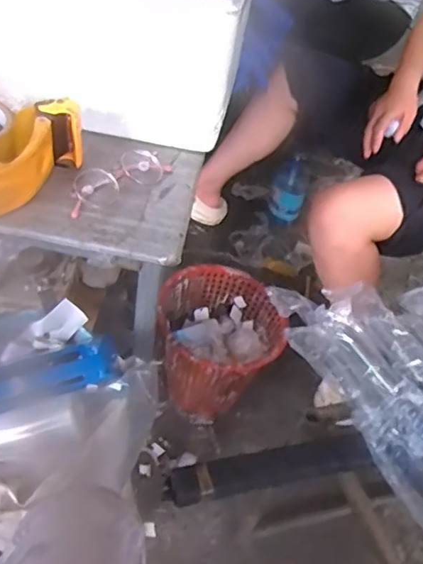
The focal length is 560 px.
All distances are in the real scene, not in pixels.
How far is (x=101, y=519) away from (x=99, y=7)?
552mm

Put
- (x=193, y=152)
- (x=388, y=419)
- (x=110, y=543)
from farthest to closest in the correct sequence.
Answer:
(x=388, y=419)
(x=193, y=152)
(x=110, y=543)

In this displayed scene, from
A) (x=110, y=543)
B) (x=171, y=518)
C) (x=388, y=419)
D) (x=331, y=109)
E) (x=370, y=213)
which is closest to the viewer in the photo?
(x=110, y=543)

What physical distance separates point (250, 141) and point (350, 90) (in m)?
0.245

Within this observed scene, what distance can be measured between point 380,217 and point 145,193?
580mm

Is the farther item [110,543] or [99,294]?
[99,294]

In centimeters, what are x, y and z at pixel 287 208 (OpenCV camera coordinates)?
(23.2, -23.1, 179.7)

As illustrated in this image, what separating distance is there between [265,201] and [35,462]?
4.225ft

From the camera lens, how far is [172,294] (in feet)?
4.235

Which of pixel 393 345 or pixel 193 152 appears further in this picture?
pixel 393 345

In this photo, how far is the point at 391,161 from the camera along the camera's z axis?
3.762 feet

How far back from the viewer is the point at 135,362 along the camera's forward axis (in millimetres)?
940

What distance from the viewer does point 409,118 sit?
1.120m

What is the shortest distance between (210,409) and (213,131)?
31.51 inches

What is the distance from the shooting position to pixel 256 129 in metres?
1.341

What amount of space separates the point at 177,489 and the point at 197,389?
1.846 ft

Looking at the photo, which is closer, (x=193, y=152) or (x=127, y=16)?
(x=127, y=16)

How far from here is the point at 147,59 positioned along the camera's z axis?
2.071 ft

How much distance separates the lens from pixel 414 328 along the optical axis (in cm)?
85.4

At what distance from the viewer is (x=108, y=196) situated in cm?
59.4

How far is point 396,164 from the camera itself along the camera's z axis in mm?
1134

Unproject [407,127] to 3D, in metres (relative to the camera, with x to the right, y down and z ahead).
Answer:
(0.371, -0.300, 1.129)

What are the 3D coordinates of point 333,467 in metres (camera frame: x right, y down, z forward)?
(0.146, 0.227, 0.738)
